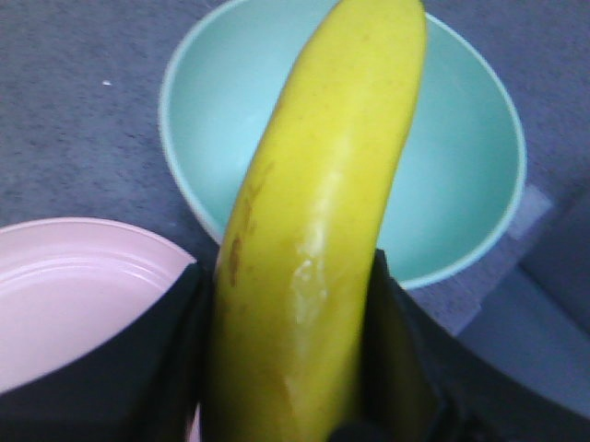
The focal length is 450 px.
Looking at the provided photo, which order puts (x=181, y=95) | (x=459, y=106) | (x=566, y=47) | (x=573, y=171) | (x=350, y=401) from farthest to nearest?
(x=566, y=47), (x=573, y=171), (x=459, y=106), (x=181, y=95), (x=350, y=401)

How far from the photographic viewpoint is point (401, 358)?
8.9cm

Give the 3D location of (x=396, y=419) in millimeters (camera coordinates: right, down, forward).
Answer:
(19, 42, 87)

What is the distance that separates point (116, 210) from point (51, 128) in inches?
2.97

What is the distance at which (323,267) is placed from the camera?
10.0 cm

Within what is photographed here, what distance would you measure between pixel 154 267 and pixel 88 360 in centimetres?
19.0

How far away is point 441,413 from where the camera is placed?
0.07 metres

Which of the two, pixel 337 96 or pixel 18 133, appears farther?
pixel 18 133

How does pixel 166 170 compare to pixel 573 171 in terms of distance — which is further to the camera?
pixel 573 171

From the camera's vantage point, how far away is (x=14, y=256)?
24.8 cm

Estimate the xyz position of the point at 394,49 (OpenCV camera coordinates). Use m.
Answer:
(0.026, -0.040, 0.118)

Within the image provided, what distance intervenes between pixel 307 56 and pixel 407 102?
0.096 feet

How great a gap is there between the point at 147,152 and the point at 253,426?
243 mm

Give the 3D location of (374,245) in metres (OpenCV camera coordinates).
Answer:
(0.020, 0.011, 0.114)

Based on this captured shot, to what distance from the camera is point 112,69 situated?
332 mm

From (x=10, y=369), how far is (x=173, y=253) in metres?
0.10

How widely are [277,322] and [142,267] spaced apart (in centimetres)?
18.2

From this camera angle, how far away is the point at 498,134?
10.08 inches

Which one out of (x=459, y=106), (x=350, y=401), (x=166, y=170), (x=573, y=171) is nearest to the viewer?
(x=350, y=401)

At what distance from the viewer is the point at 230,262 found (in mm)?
107

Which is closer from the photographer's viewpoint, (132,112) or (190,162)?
(190,162)

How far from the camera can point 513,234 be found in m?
0.33

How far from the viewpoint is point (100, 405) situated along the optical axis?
6.2 cm
